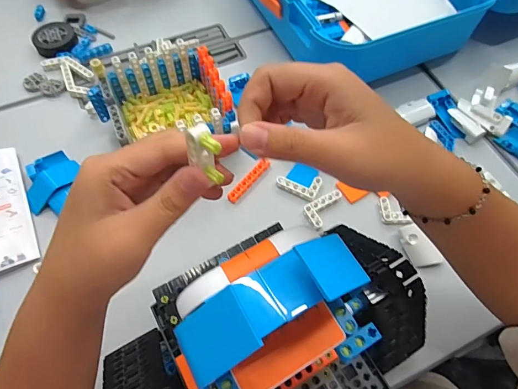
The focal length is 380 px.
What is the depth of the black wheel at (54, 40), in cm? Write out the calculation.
Edge pixels: (31, 39), (78, 39)
Real size ~ 6.9 cm
Apparent size = 78 - 31 = 47 px
Distance = focal length * real size / apparent size = 380 * 6.9 / 47 = 55.8 cm
